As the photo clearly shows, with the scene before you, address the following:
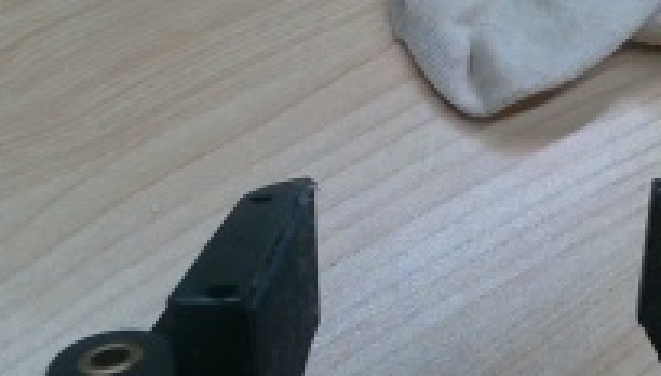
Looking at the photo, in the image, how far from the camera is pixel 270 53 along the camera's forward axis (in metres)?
0.19

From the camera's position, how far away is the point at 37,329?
0.15 metres

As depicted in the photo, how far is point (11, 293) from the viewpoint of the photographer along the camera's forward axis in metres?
0.16

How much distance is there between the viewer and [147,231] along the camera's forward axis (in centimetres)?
16.3

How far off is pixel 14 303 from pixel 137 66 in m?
0.07

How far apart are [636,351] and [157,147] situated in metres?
0.12

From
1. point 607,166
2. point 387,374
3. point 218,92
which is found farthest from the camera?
point 218,92

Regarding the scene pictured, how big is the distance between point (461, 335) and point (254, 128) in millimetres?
73

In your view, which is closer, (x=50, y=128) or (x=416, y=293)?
(x=416, y=293)

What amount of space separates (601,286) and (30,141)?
139 mm

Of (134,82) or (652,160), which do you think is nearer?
(652,160)

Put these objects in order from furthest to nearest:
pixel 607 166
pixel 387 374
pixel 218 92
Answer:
pixel 218 92
pixel 607 166
pixel 387 374

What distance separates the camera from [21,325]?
6.00 inches

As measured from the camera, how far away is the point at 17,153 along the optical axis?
0.582 feet

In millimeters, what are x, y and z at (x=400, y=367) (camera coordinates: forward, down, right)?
(141, 36, 14)

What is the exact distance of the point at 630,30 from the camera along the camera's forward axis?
168 millimetres

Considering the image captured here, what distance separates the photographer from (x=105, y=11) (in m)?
0.20

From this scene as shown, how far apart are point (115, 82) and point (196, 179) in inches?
1.55

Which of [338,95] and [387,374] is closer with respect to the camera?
[387,374]

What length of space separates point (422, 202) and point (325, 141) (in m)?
0.03

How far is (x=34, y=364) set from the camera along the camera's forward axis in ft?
0.48

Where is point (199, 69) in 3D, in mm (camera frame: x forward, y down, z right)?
(190, -31, -34)

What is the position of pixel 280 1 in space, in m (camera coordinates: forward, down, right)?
(0.203, -0.053, -0.014)
